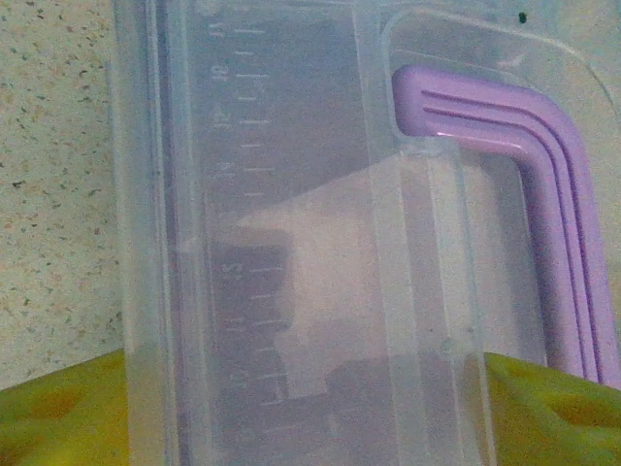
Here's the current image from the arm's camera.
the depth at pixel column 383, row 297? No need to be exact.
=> 9 centimeters
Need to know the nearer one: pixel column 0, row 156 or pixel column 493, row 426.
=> Pixel column 493, row 426
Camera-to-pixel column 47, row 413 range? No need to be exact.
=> 7 centimeters
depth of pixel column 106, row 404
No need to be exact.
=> 7 centimeters
